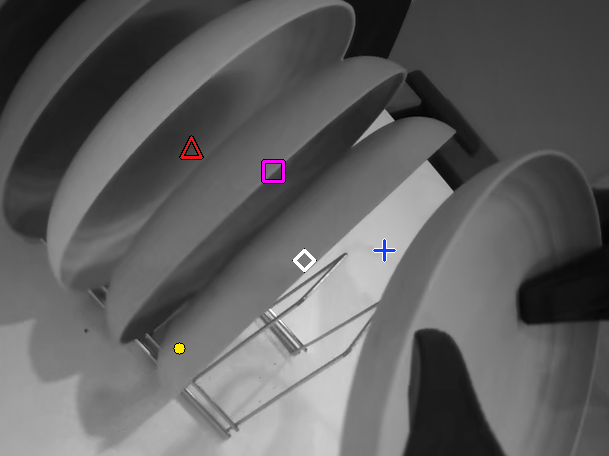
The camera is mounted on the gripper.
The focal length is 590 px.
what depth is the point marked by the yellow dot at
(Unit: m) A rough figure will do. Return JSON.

{"estimate_m": 0.27}

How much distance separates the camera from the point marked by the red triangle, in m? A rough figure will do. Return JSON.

{"estimate_m": 0.38}

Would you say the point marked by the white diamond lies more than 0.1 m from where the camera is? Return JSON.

{"estimate": true}

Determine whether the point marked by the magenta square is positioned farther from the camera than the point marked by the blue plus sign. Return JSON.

{"estimate": false}

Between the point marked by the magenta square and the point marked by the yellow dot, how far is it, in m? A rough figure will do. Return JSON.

{"estimate_m": 0.10}

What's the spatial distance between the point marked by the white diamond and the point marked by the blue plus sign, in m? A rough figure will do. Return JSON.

{"estimate_m": 0.36}

